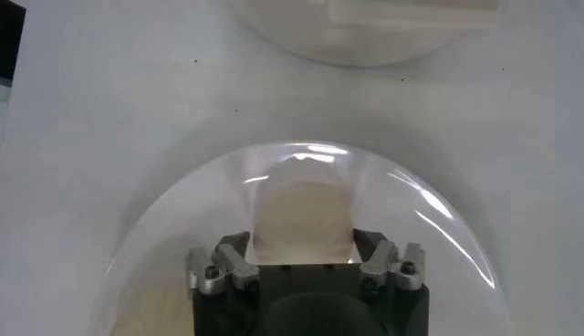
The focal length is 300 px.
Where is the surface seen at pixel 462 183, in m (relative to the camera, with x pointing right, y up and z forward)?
(0.146, -0.011, 0.263)

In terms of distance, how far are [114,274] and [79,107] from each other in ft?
0.50

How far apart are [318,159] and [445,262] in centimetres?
13.4

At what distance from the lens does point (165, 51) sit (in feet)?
0.90

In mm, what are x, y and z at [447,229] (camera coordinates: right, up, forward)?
(125, -47, 246)

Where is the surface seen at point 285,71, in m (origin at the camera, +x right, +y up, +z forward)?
(-0.009, 0.090, 0.274)

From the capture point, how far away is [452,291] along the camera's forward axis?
24.4 centimetres

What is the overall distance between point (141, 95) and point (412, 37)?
252mm

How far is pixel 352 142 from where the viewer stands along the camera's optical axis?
0.27m

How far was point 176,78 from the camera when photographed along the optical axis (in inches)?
10.73

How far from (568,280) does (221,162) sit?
12.09 inches

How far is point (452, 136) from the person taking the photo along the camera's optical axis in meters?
0.27

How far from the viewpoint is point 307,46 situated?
276mm

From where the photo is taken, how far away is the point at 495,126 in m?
0.27

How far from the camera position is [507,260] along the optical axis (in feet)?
0.84

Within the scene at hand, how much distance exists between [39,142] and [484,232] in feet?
1.30

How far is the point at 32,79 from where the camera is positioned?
0.27 m

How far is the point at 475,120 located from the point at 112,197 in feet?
1.07
